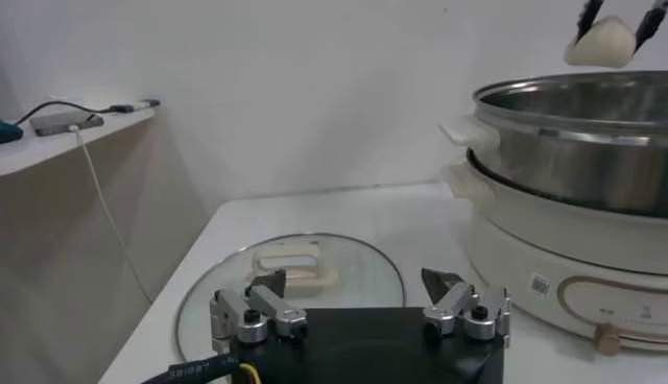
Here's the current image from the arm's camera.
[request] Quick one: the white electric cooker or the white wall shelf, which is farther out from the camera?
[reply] white wall shelf
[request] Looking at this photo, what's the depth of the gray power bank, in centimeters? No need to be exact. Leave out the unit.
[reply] 49
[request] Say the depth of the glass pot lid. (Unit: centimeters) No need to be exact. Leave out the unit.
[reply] 43
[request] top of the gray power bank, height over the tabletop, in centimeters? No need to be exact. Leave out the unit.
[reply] 23
